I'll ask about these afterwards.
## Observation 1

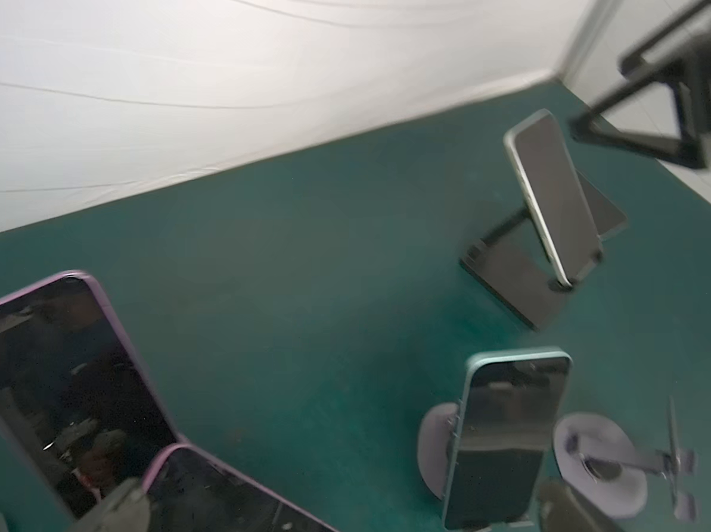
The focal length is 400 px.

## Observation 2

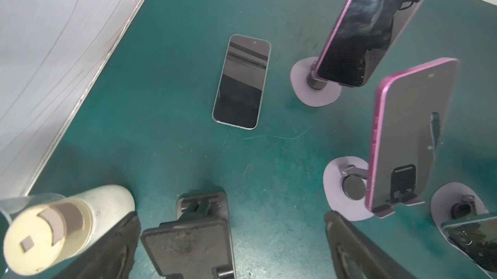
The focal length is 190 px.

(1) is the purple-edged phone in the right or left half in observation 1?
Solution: left
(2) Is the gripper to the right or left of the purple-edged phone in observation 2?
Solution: left
